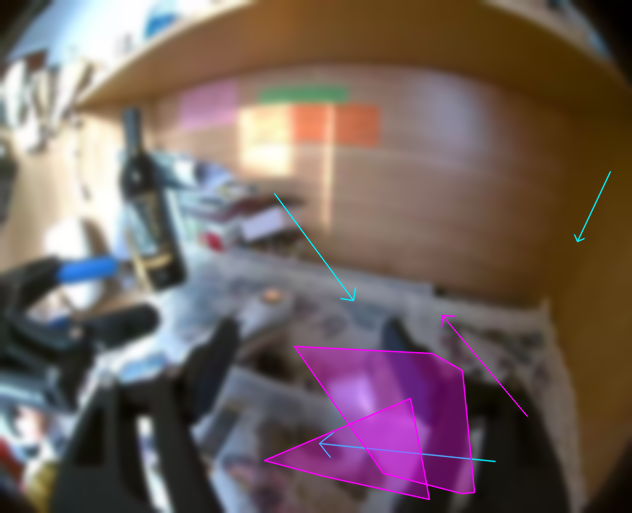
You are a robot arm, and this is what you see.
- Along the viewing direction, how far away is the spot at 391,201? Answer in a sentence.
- Seen from the camera, the spot at 391,201 lies at a depth of 33.7 cm.
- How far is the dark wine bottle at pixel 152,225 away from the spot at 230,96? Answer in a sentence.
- The dark wine bottle at pixel 152,225 and the spot at 230,96 are 24.7 cm apart.
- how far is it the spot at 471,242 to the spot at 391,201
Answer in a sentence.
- Measured in 3D, the distance from the spot at 471,242 to the spot at 391,201 is 14.2 cm.
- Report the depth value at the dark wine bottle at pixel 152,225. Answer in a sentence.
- The distance from the camera to the dark wine bottle at pixel 152,225 comes out to 28.7 cm.
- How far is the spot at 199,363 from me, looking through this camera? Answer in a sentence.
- The spot at 199,363 appears at a camera distance of 7.6 cm.
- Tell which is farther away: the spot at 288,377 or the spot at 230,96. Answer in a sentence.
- Of the spot at 288,377 and the spot at 230,96, the one farther from the camera is the spot at 230,96.
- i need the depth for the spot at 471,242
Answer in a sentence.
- The distance from the camera to the spot at 471,242 comes out to 31.4 cm.
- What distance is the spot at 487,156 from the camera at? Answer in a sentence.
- The distance from the camera to the spot at 487,156 is 24.7 cm.
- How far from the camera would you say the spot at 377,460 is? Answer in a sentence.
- The distance between the lens and the spot at 377,460 is 14.8 cm.
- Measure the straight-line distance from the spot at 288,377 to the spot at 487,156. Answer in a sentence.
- Measured in 3D, the distance from the spot at 288,377 to the spot at 487,156 is 37.2 cm.
